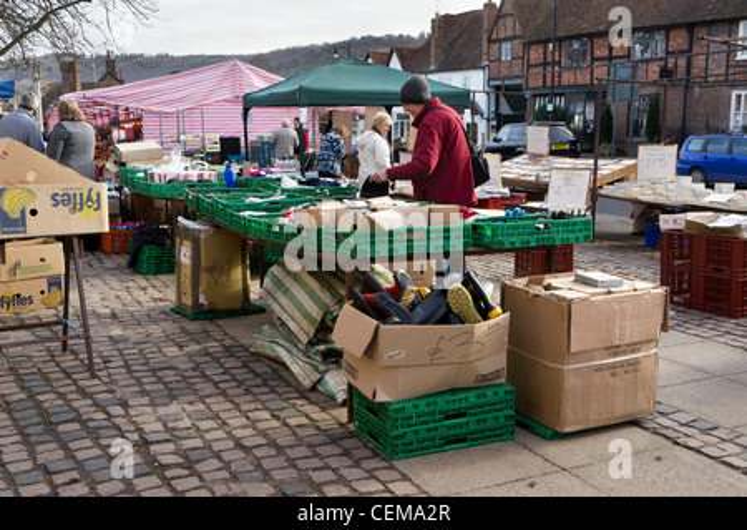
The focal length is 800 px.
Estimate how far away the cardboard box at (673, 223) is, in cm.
795.3
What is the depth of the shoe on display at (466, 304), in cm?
429.3
